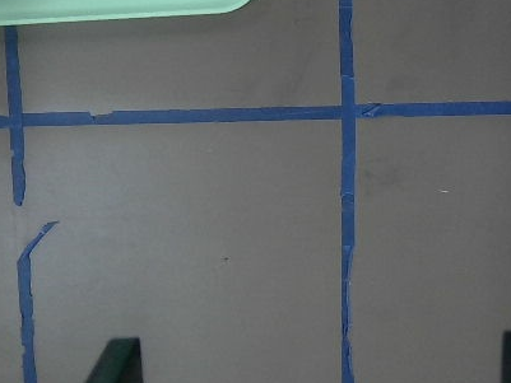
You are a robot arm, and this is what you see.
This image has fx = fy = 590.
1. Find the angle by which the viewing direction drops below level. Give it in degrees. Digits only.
79
